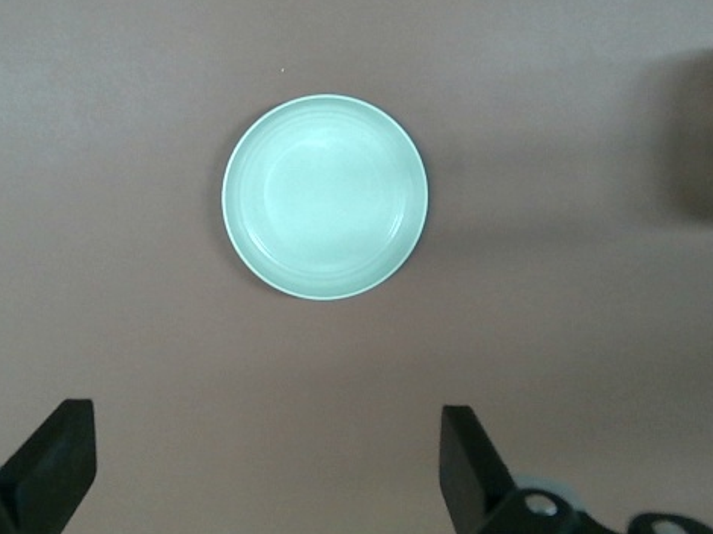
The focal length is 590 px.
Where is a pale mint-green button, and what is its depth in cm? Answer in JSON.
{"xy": [325, 187], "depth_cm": 53.8}
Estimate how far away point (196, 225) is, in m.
0.546
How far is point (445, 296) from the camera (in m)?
0.557
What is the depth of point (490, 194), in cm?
54.1
